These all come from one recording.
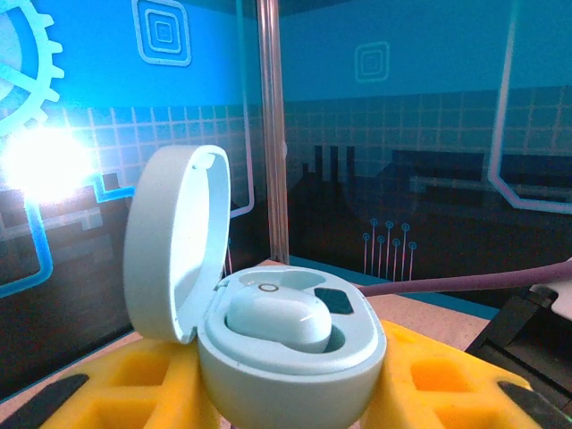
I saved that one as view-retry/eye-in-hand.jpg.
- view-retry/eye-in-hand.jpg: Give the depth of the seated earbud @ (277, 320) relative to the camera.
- 7.2 cm, roughly.
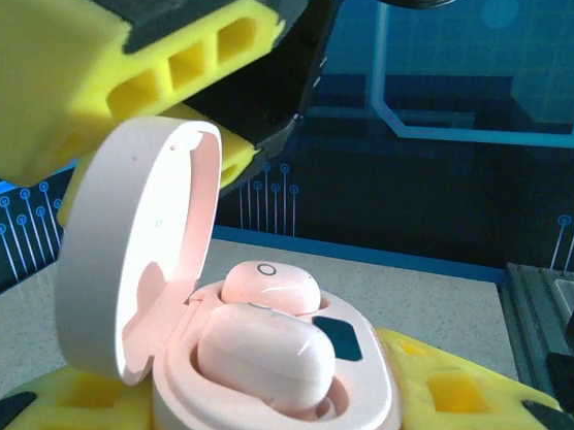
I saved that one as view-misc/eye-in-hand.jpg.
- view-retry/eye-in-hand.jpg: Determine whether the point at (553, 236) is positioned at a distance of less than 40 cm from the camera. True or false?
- false
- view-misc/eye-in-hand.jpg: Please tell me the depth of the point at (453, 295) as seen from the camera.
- 58.6 cm.
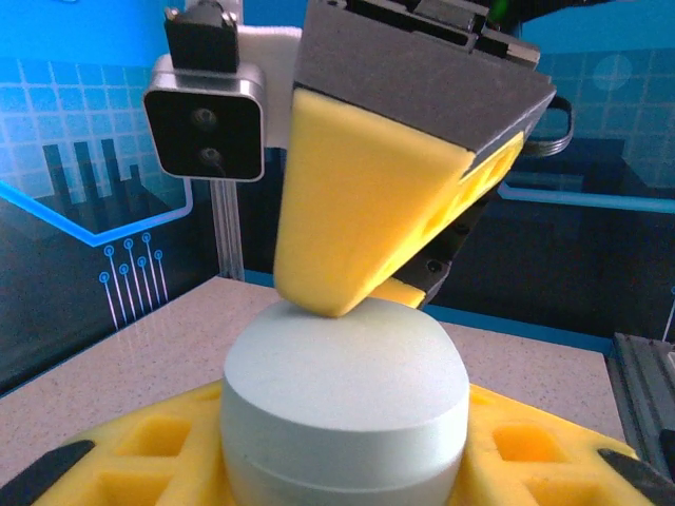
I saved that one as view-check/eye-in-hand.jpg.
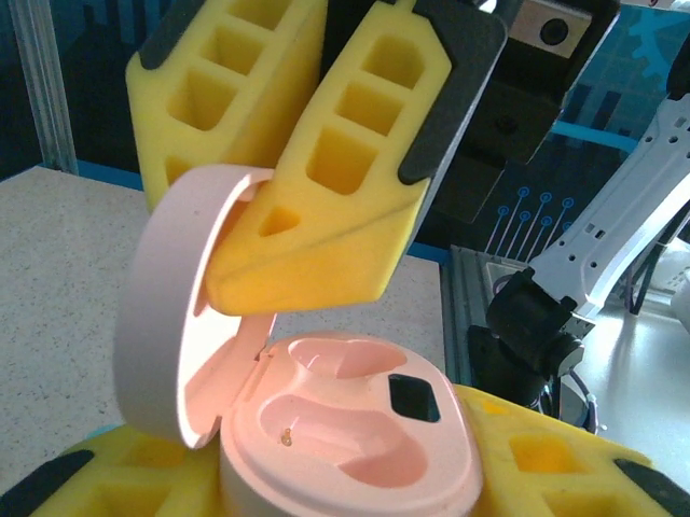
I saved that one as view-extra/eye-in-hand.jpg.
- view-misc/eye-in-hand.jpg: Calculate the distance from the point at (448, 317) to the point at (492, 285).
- I'd say 12.0 cm.
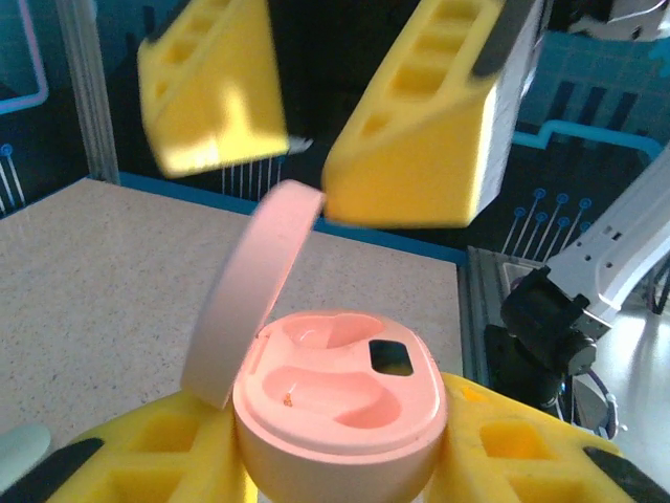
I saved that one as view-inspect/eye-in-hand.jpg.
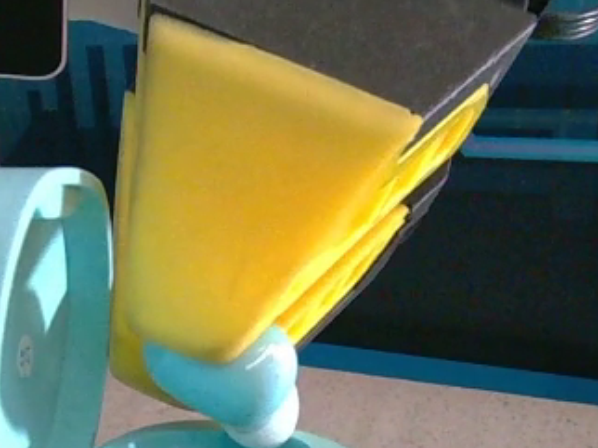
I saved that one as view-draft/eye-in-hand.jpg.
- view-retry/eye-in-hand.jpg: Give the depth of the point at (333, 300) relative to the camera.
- Around 8.8 cm.
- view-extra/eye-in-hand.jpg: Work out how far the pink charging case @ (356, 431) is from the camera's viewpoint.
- 6.4 cm, roughly.
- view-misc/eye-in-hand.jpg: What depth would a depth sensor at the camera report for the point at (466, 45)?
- Estimated at 57.0 cm.
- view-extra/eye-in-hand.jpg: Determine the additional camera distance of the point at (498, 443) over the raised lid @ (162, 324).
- 2.0 cm farther.
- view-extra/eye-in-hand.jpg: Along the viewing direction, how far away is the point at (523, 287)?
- 39.5 cm, roughly.
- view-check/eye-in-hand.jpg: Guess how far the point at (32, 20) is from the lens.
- The camera is 51.5 cm from the point at (32, 20).
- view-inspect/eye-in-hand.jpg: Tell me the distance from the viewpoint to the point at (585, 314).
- Roughly 36.0 cm.
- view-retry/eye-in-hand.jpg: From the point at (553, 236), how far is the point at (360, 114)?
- My estimate is 42.6 cm.
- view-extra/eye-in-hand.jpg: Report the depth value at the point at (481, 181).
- Estimated at 12.2 cm.
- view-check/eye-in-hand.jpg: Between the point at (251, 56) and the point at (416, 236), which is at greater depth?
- The point at (251, 56).
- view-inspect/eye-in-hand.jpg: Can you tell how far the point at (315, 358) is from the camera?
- The point at (315, 358) sits about 7.4 cm away.
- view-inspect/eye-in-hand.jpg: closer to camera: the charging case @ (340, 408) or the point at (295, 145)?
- The charging case @ (340, 408) is nearer the lens.
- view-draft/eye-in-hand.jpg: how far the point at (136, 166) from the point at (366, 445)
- The distance is about 53.1 cm.
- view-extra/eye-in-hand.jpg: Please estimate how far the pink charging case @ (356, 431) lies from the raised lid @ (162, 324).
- They're about 3.5 cm apart.
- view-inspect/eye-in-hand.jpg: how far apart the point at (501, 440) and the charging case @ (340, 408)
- Around 2.8 cm, point to point.
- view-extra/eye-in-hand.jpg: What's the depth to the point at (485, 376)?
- It's about 45.9 cm away.
